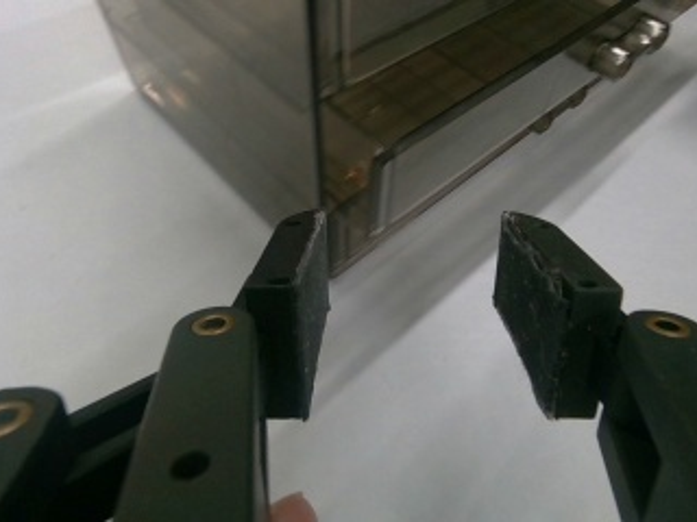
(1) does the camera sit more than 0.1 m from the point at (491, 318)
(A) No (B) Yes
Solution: (B)
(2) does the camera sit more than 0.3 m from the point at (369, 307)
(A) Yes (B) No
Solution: (B)
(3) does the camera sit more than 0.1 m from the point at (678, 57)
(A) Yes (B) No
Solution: (A)
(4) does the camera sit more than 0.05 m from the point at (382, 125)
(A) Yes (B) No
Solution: (A)
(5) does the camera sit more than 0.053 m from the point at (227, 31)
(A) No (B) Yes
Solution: (B)
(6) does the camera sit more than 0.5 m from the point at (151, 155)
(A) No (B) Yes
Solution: (A)
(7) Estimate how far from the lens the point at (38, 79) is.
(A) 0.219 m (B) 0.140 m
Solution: (A)
